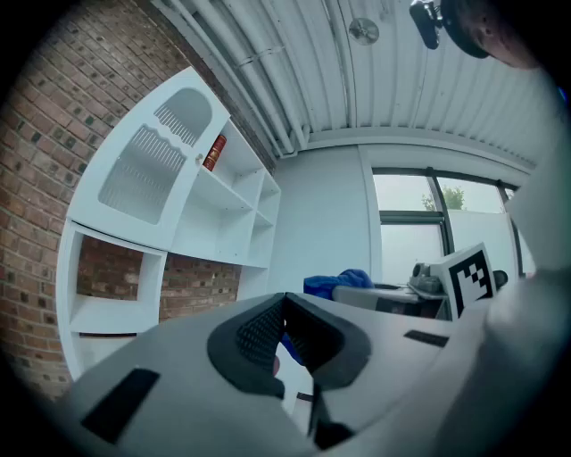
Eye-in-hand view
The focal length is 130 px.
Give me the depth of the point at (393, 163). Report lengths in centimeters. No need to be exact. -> 135 cm
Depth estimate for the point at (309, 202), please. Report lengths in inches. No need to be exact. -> 54 in
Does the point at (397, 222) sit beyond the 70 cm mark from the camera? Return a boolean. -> true
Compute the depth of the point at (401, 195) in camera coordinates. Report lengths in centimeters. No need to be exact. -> 124 cm
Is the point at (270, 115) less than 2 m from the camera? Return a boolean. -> true
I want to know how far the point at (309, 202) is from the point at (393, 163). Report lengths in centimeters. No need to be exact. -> 126 cm
